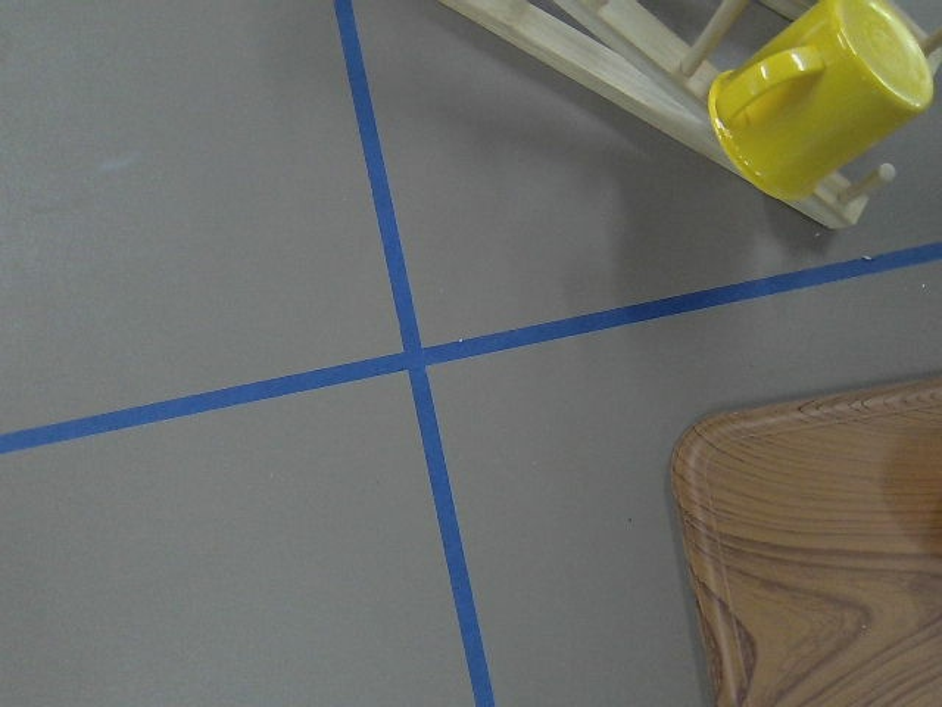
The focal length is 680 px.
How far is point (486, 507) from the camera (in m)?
0.37
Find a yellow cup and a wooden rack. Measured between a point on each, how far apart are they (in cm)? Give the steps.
Yellow cup: pixel (845, 74), depth ≈ 28.1 cm
Wooden rack: pixel (655, 74), depth ≈ 34.7 cm
Offset in the image plane ≈ 6.6 cm
Depth offset = 34.7 − 28.1 = 6.6 cm
Straight-line distance = √(offset in the image plane² + depth offset²) = √(6.6² + 6.6²) = 9.3 cm
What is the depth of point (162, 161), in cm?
38.2
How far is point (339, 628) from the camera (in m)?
0.36
